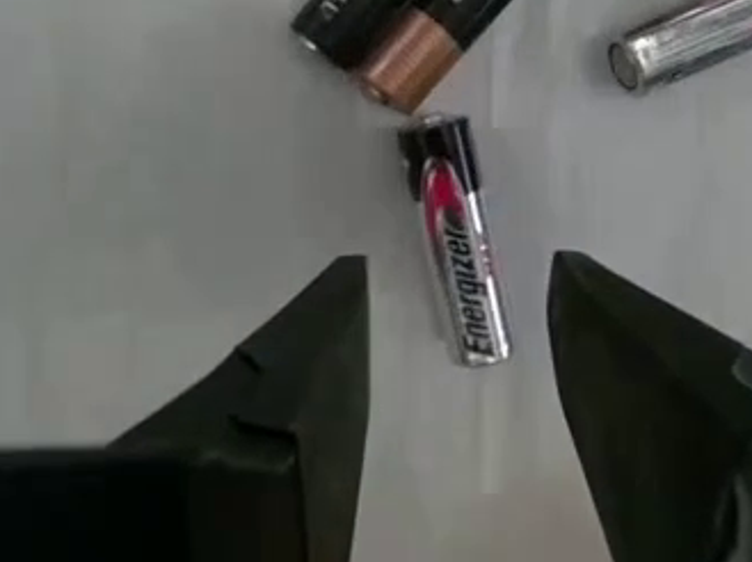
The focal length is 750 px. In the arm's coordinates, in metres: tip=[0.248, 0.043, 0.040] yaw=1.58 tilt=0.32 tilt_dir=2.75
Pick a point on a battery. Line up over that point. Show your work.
Battery: at (435, 142)
Going straight down, the gripper lands at: (421, 255)
Offset right in the picture ≈ 0.001 m
Offset up in the picture ≈ 0.022 m
Picture right, in the arm's axes = (cos(yaw), sin(yaw)) = (cos(1.58), sin(1.58)) = (-0.009, 1.000)
Picture up, in the arm's axes = (-sin(yaw), cos(yaw)) = (-1.000, -0.009)
Move = offset right × picture right + offset up × picture up = 0.001 × (-0.009, 1.000) + 0.022 × (-1.000, -0.009) = (-0.022, 0.001) m
Goal = tip + move = (0.248, 0.043) + (-0.022, 0.001) = (0.226, 0.044) m
Length of the move = √((-0.022)² + 0.001²) = 0.022 m
Lined up before the move (within 0.02 m)? 0.022 ≥ 0.02, so no
